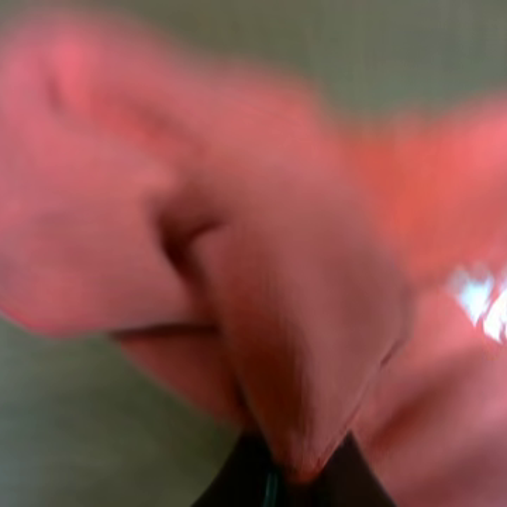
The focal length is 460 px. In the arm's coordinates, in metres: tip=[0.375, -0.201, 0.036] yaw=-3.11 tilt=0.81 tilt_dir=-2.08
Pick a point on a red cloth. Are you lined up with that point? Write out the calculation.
Red cloth: pixel (121, 180)
Spot straight below the gripper: (230, 399)
Error right in the picture ≈ -0.034 m
Error up in the picture ≈ 0.060 m
Picture right, in the arm's axes = (cos(yaw), sin(yaw)) = (cos(-3.11), sin(-3.11)) = (-1.000, -0.032)
Picture up, in the arm's axes = (-sin(yaw), cos(yaw)) = (0.032, -1.000)
Move = error right × picture right + error up × picture up = -0.034 × (-1.000, -0.032) + 0.060 × (0.032, -1.000) = (0.036, -0.059) m
New position = tip + move = (0.375, -0.201) + (0.036, -0.059) = (0.411, -0.260) m
Length of the move = √(0.036² + (-0.059)²) = 0.069 m
Lined up (within 0.02 m)? 0.069 ≥ 0.02, so no
